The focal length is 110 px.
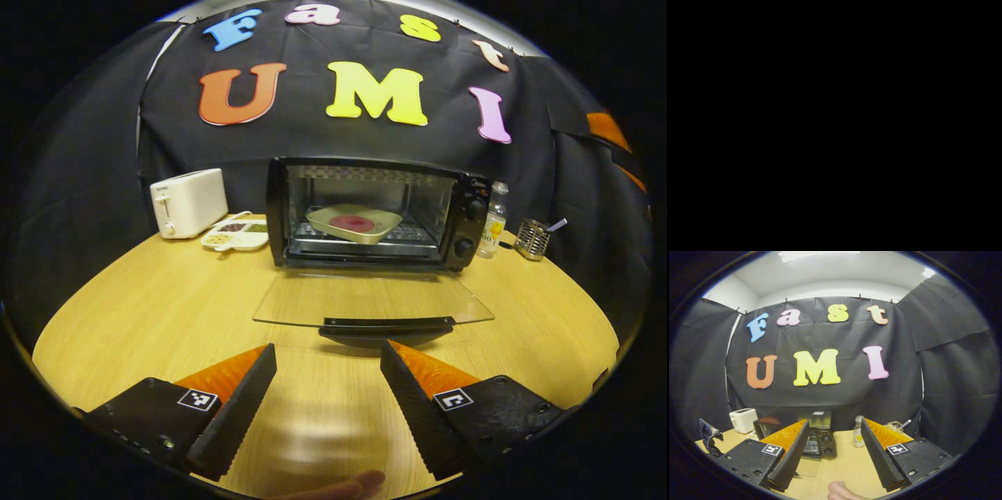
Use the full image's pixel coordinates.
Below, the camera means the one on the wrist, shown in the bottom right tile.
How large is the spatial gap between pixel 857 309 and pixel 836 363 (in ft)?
2.319

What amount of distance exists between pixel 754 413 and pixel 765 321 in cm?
94.4

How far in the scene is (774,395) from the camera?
2.497 ft

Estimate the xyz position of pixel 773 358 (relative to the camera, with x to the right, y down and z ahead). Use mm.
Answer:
(-503, -158, 796)

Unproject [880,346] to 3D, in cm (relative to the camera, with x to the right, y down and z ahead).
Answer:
(37.9, -28.0, 86.8)

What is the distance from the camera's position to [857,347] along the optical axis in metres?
0.872

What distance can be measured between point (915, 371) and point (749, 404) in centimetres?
148.5

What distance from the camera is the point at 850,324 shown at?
2.971 ft

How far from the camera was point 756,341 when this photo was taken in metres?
0.765

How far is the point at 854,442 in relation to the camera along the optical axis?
44.1cm

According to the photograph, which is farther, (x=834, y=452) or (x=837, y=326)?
(x=837, y=326)

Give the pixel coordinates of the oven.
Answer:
(818, 436)

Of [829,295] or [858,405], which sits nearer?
[858,405]

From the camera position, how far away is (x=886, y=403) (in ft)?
2.636

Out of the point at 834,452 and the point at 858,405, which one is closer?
the point at 834,452

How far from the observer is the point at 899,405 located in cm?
79.8

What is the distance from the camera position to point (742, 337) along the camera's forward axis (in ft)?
2.357

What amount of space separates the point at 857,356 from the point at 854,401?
0.397 metres
